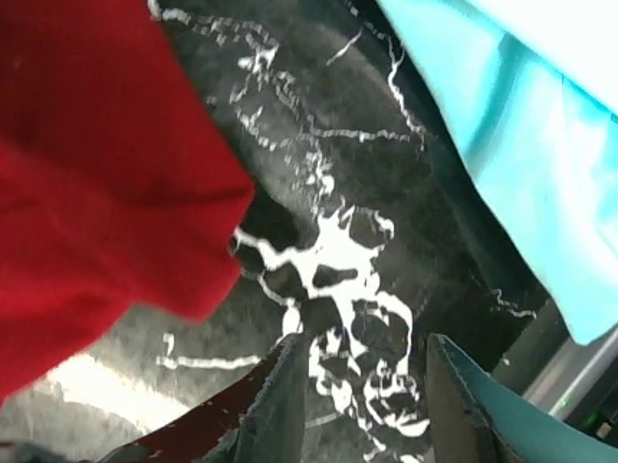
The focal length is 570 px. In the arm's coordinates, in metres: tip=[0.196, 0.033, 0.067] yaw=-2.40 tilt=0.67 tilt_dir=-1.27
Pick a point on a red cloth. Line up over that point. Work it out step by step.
Red cloth: at (76, 190)
Going straight down, the gripper lands at: (311, 284)
Offset right in the image ≈ -0.069 m
Offset up in the image ≈ 0.042 m
Image right, in the arm's axes = (cos(yaw), sin(yaw)) = (cos(-2.40), sin(-2.40)) = (-0.737, -0.675)
Image up, in the arm's axes = (-sin(yaw), cos(yaw)) = (0.675, -0.737)
Move = offset right × image right + offset up × image up = -0.069 × (-0.737, -0.675) + 0.042 × (0.675, -0.737) = (0.079, 0.016) m
Goal = tip + move = (0.196, 0.033) + (0.079, 0.016) = (0.275, 0.049) m
Distance to move = √(0.079² + 0.016²) = 0.081 m
Already lined up (within 0.02 m)? 0.081 ≥ 0.02, so no
